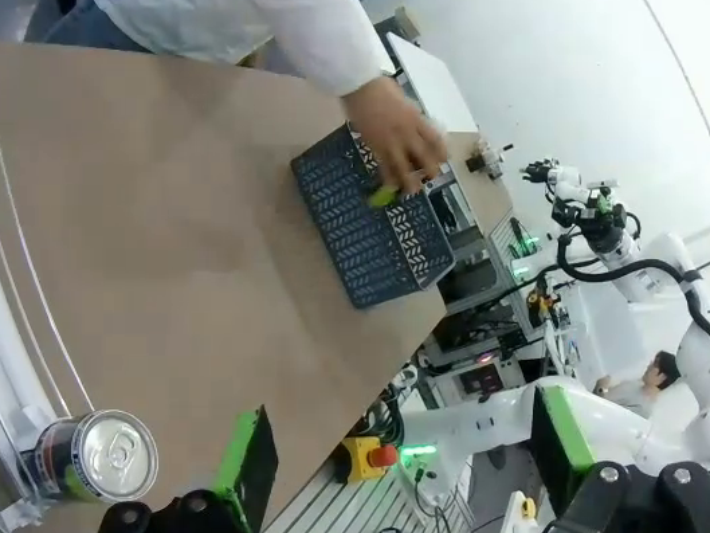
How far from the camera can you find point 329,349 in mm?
709

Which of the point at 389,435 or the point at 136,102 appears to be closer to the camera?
the point at 136,102

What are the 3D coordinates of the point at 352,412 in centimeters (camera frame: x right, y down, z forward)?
(-0.5, 21.5, 69.6)

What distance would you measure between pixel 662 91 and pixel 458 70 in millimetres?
1706

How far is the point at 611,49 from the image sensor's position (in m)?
3.180

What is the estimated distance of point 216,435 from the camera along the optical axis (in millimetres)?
484

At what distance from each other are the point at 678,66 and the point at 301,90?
3.517 meters

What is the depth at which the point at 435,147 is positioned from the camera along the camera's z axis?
60.5 cm

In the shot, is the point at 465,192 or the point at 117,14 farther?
the point at 465,192

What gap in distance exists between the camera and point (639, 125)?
3.282 metres

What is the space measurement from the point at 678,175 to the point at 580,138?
877 millimetres

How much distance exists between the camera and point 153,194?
52.6 cm

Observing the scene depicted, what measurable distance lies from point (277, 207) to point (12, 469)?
52.2 cm

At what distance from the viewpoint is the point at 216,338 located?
0.536 metres

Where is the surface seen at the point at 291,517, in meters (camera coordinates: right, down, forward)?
(-0.102, 0.389, 0.686)

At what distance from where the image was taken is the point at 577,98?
3441 millimetres

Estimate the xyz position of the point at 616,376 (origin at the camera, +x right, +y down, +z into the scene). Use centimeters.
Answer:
(154.7, 66.5, 256.4)

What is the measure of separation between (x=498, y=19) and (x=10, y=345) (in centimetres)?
405.8

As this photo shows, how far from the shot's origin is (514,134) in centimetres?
377.2

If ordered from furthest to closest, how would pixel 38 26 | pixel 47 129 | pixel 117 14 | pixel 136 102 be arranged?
pixel 38 26 > pixel 117 14 > pixel 136 102 > pixel 47 129

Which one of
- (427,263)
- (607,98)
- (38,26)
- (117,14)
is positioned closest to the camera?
(117,14)

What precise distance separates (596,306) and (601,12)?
7.664 feet

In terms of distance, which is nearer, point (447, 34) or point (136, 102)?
point (136, 102)
